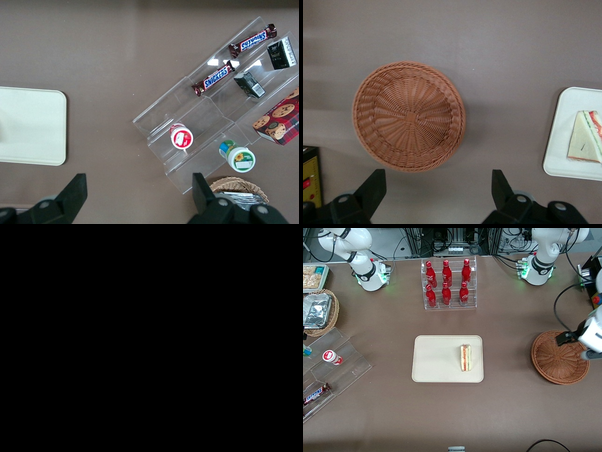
The reddish-brown wicker basket at 409,116 within 7 in of the fingers' ends?
Answer:
No.
